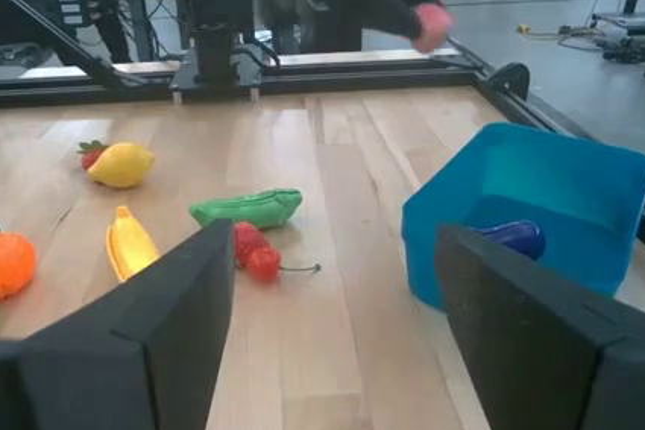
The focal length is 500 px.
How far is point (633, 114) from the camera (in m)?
2.663
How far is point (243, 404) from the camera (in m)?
0.278
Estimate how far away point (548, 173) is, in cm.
42.2
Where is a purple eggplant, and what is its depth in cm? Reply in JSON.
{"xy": [519, 234], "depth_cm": 35.3}
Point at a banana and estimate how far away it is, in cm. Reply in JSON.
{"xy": [131, 249], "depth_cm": 35.3}
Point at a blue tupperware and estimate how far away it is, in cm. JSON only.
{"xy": [533, 175], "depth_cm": 43.0}
